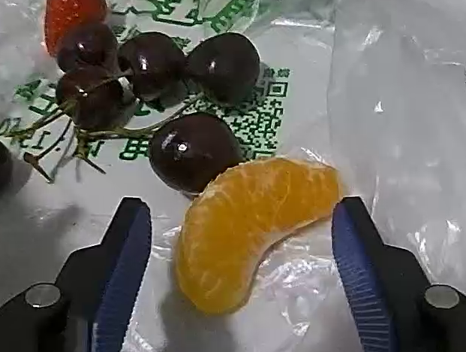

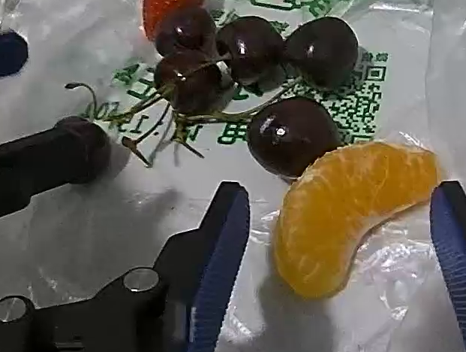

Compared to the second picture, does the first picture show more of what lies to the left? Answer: No
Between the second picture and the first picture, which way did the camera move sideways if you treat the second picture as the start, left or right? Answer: Right
